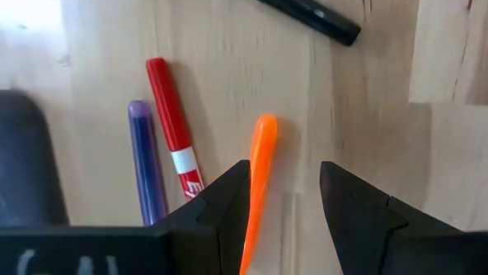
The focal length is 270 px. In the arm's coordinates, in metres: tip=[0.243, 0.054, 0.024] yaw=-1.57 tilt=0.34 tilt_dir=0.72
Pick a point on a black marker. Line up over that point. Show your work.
Black marker: pixel (297, 7)
Going straight down, the gripper lands at: (297, 164)
Gap right in the picture ≈ 0.001 m
Gap up in the picture ≈ 0.069 m
Picture right, in the arm's axes = (cos(yaw), sin(yaw)) = (cos(-1.57), sin(-1.57)) = (0.001, -1.000)
Picture up, in the arm's axes = (-sin(yaw), cos(yaw)) = (1.000, 0.001)
Move = gap right × picture right + gap up × picture up = 0.001 × (0.001, -1.000) + 0.069 × (1.000, 0.001) = (0.069, -0.001) m
Target = tip + move = (0.243, 0.054) + (0.069, -0.001) = (0.312, 0.053) m
Length of the move = √(0.069² + (-0.001)²) = 0.069 m
Lined up already (within 0.02 m)? 0.069 ≥ 0.02, so no
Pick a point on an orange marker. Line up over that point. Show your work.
Orange marker: pixel (260, 176)
Going straight down, the gripper lands at: (297, 164)
Gap right in the picture ≈ -0.017 m
Gap up in the picture ≈ -0.006 m
Picture right, in the arm's axes = (cos(yaw), sin(yaw)) = (cos(-1.57), sin(-1.57)) = (0.001, -1.000)
Picture up, in the arm's axes = (-sin(yaw), cos(yaw)) = (1.000, 0.001)
Move = gap right × picture right + gap up × picture up = -0.017 × (0.001, -1.000) + (-0.006) × (1.000, 0.001) = (-0.006, 0.017) m
Target = tip + move = (0.243, 0.054) + (-0.006, 0.017) = (0.237, 0.071) m
Length of the move = √((-0.006)² + 0.017²) = 0.018 m
Lined up already (within 0.02 m)? 0.018 < 0.02, so yes
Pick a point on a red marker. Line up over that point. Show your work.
Red marker: pixel (171, 121)
Going straight down, the gripper lands at: (297, 164)
Gap right in the picture ≈ -0.061 m
Gap up in the picture ≈ 0.020 m
Picture right, in the arm's axes = (cos(yaw), sin(yaw)) = (cos(-1.57), sin(-1.57)) = (0.001, -1.000)
Picture up, in the arm's axes = (-sin(yaw), cos(yaw)) = (1.000, 0.001)
Move = gap right × picture right + gap up × picture up = -0.061 × (0.001, -1.000) + 0.020 × (1.000, 0.001) = (0.020, 0.061) m
Target = tip + move = (0.243, 0.054) + (0.020, 0.061) = (0.263, 0.115) m
Length of the move = √(0.020² + 0.061²) = 0.064 m
Lined up already (within 0.02 m)? 0.064 ≥ 0.02, so no
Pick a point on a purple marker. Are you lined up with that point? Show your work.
Purple marker: pixel (147, 154)
Going straight down, the gripper lands at: (297, 164)
Gap right in the picture ≈ -0.079 m
Gap up in the picture ≈ 0.002 m
Picture right, in the arm's axes = (cos(yaw), sin(yaw)) = (cos(-1.57), sin(-1.57)) = (0.001, -1.000)
Picture up, in the arm's axes = (-sin(yaw), cos(yaw)) = (1.000, 0.001)
Move = gap right × picture right + gap up × picture up = -0.079 × (0.001, -1.000) + 0.002 × (1.000, 0.001) = (0.002, 0.079) m
Target = tip + move = (0.243, 0.054) + (0.002, 0.079) = (0.245, 0.133) m
Length of the move = √(0.002² + 0.079²) = 0.079 m
Lined up (within 0.02 m)? 0.079 ≥ 0.02, so no
